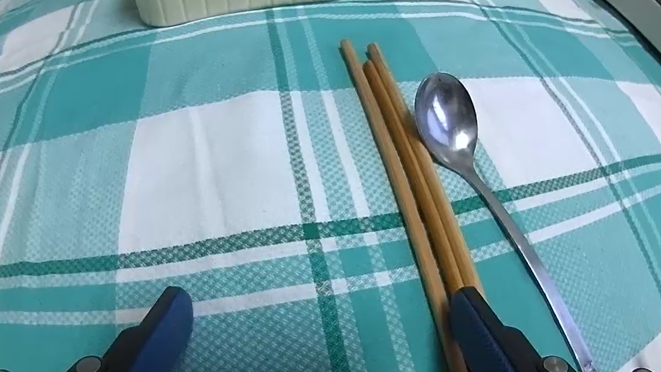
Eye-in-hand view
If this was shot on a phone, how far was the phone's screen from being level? 34°
